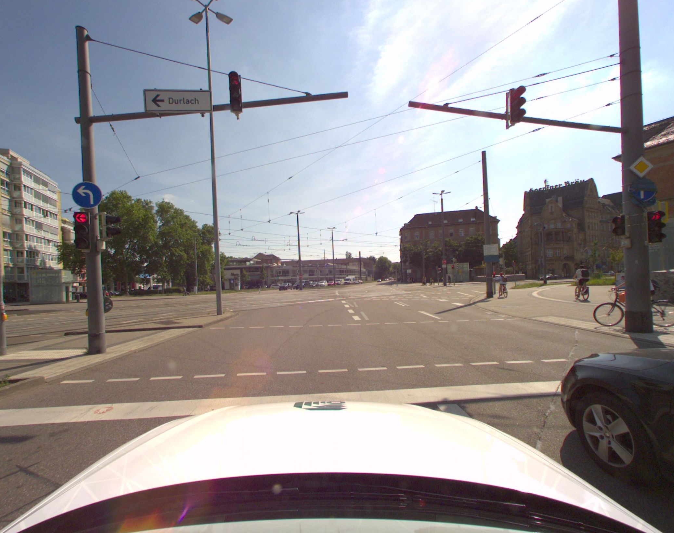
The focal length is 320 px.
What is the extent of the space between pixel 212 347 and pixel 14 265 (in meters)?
63.9

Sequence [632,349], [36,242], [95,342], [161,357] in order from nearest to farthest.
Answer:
[632,349] → [161,357] → [95,342] → [36,242]

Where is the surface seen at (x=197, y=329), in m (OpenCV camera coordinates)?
(-4.70, 2.10, 10.17)

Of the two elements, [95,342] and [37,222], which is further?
[37,222]

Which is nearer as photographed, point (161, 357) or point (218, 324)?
point (161, 357)

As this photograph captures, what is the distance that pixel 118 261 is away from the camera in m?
55.1

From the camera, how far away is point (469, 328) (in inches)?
396

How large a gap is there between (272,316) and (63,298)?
39.4 m

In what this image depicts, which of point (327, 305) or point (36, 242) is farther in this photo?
point (36, 242)

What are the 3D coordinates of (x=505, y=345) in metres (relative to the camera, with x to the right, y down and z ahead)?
(3.79, 1.79, 7.36)

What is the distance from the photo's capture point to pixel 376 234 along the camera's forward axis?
2960 centimetres

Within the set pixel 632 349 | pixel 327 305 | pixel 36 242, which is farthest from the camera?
pixel 36 242

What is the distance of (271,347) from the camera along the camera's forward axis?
24.3 ft

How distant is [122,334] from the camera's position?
9778mm

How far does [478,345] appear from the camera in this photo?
7420 millimetres

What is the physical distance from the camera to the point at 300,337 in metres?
8.89

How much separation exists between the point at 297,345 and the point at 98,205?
558 cm

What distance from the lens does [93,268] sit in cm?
5111

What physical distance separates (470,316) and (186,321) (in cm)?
1143

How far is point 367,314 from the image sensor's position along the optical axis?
576 inches

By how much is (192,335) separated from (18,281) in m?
61.5

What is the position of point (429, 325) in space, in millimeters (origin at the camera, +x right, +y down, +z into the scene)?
(3111, 1996, 10881)

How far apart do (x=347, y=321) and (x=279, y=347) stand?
209 inches
